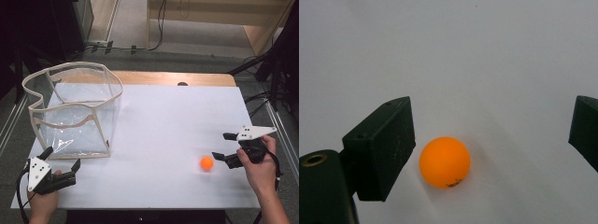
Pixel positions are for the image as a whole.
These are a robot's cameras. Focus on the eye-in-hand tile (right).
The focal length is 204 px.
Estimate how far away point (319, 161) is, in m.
0.065
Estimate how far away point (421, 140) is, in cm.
19.3
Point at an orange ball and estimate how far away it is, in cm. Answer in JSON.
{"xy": [445, 162], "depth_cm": 15.0}
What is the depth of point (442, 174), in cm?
14.9
